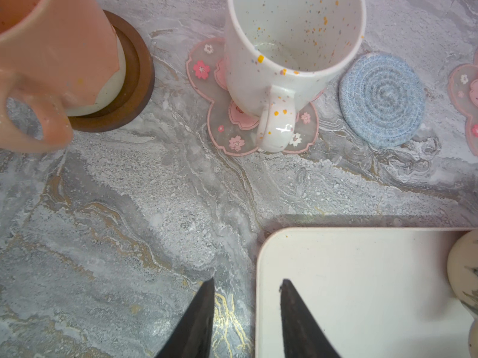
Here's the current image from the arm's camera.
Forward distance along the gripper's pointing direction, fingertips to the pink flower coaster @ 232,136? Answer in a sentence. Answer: The remaining forward travel before the fingers are even with the pink flower coaster @ 232,136 is 141mm.
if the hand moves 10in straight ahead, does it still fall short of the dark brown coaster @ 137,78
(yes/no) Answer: No.
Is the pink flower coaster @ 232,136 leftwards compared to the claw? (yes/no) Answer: Yes.
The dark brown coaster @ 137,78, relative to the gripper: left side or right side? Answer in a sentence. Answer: To reach the dark brown coaster @ 137,78, the hand has to go left.
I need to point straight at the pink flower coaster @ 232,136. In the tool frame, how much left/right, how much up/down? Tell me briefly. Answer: You'd move 13mm to the left and 28mm up.
